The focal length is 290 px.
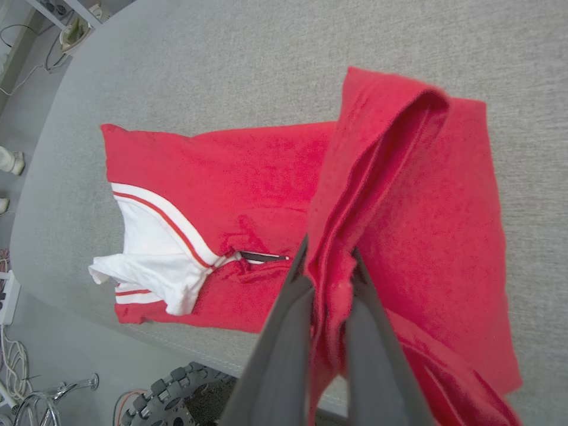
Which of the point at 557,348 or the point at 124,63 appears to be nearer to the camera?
the point at 557,348

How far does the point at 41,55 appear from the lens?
234.8 cm

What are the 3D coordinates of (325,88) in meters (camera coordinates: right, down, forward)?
(0.030, -0.092, 0.209)

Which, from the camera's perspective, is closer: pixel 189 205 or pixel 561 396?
pixel 561 396

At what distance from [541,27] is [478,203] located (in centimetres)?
11.0

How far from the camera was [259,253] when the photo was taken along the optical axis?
205 millimetres

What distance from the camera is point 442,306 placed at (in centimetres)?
13.3

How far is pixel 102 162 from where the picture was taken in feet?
1.23

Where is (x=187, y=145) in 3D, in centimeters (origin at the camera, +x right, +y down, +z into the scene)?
(-7.9, -5.6, 24.8)

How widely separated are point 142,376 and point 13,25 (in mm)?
3146

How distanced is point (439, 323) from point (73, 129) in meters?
0.53

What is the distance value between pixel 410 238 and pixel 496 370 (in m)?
0.07

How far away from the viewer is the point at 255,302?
20.6 centimetres

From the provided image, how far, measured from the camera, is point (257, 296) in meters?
0.21

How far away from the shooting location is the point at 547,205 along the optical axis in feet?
0.41

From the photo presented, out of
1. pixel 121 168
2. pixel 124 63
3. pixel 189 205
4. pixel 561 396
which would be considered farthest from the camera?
pixel 124 63

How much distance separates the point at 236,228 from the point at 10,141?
9.336ft

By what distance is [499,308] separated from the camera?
127mm

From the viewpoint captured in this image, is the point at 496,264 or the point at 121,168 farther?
the point at 121,168

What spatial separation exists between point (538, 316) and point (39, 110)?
2.67 meters

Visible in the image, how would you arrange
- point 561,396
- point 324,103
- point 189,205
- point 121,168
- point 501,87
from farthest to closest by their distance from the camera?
point 121,168 > point 189,205 > point 324,103 > point 501,87 > point 561,396

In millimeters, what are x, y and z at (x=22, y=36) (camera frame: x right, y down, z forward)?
(-2182, -1469, 2506)

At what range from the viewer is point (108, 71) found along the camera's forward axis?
1.436 ft
